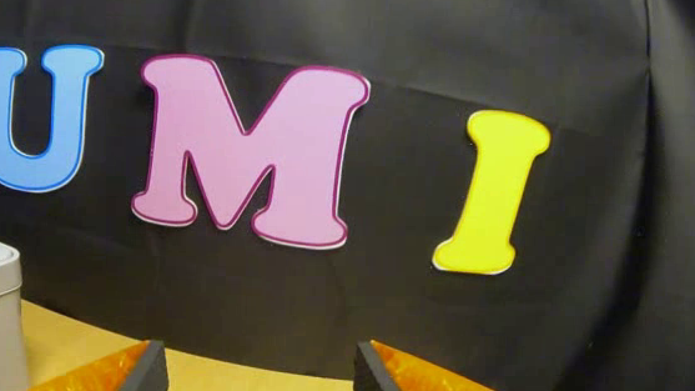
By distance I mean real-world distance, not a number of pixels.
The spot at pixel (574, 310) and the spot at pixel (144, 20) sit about 39.7 in from each other.
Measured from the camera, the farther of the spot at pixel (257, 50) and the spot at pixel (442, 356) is the spot at pixel (442, 356).
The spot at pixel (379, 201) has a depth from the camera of 24.1 in.
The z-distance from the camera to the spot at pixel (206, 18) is 21.6 in.
